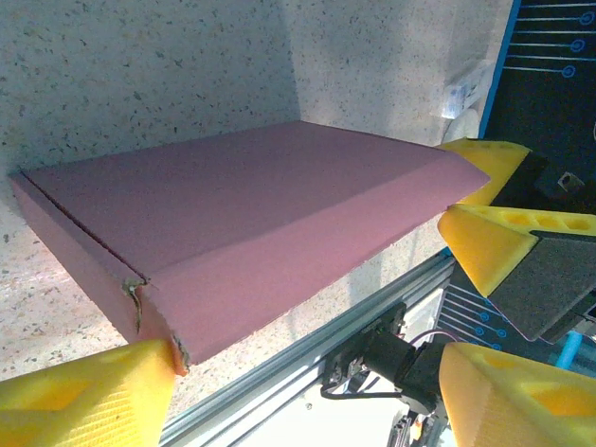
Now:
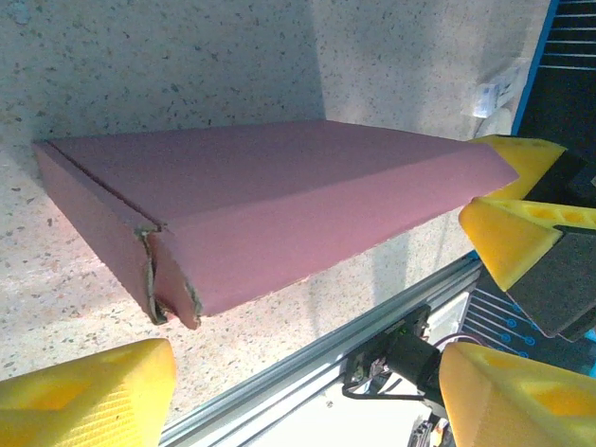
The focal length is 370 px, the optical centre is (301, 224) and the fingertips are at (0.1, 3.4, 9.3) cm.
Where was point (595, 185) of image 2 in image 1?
[562, 185]
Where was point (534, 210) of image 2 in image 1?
[510, 216]
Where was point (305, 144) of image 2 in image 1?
[281, 161]
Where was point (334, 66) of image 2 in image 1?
[302, 71]
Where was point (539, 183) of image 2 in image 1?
[508, 183]
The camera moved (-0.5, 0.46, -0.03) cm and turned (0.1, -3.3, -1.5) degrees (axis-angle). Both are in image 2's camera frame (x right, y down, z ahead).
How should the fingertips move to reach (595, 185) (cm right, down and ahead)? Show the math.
Match in image 1: (562, 185)
Lens distortion: small
Corrected for the turn = (562, 185) rotated by (-0.1, 3.3, 1.5) degrees = (596, 191)
Disparity in y = 191 − 185 = 6 px, too small to triangulate
Depth ≈ 21.1 cm
Right of the camera ≈ 17.0 cm
Down from the camera ≈ -2.3 cm
From the fingertips = (right, down, depth) − fingertips = (17.0, -2.3, 21.1) − (0.1, 3.4, 9.3) = (16.9, -5.7, 11.8) cm
Between the fingers? no
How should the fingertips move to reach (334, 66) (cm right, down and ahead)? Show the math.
Match in image 1: (302, 71)
Lens distortion: small
Corrected for the turn = (302, 71) rotated by (-0.1, 3.3, 1.5) degrees = (327, 72)
Disparity in x = 327 − 334 = -7 px, too small to triangulate
Depth ≈ 28.5 cm
Right of the camera = (x − centre x) × depth ÷ focal length = (334 − 301) × 28.5 ÷ 370 = 2.5 cm
Down from the camera = (y − centre y) × depth ÷ focal length = (66 − 224) × 28.5 ÷ 370 = -12.2 cm
From the fingertips = (right, down, depth) − fingertips = (2.5, -12.2, 28.5) − (0.1, 3.4, 9.3) = (2.4, -15.6, 19.2) cm
Between the fingers? no
